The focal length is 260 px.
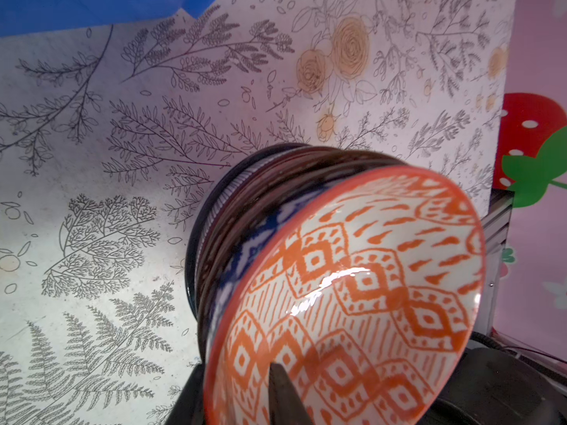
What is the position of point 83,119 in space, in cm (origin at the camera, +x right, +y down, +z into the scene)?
(-10.5, -4.6, 12.4)

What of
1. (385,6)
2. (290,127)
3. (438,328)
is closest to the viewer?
(438,328)

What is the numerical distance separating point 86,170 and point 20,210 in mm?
37

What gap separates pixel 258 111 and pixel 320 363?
0.494 feet

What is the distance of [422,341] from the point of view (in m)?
0.13

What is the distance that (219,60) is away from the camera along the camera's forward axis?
0.526 ft

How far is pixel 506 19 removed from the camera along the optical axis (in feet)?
1.09

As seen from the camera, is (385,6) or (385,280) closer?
(385,280)

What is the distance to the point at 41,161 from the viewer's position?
11.6 centimetres

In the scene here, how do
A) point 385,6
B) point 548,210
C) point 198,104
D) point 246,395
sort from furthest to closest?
point 548,210
point 385,6
point 198,104
point 246,395

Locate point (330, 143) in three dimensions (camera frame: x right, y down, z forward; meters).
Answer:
(0.036, -0.053, 0.227)

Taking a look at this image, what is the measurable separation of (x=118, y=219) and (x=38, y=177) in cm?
4.3

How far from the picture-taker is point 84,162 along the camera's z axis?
0.418ft

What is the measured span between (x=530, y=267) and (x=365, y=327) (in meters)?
0.49

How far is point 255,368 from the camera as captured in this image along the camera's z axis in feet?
0.38

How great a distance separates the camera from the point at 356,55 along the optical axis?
0.733 feet

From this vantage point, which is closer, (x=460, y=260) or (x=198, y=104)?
(x=460, y=260)

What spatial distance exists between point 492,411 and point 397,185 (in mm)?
221

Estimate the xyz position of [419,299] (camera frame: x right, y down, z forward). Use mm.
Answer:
(62, 39, 133)

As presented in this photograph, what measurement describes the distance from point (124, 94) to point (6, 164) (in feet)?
0.22

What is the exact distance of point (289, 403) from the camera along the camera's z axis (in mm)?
71

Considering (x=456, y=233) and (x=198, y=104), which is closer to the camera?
(x=456, y=233)

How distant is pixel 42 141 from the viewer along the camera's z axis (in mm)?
115
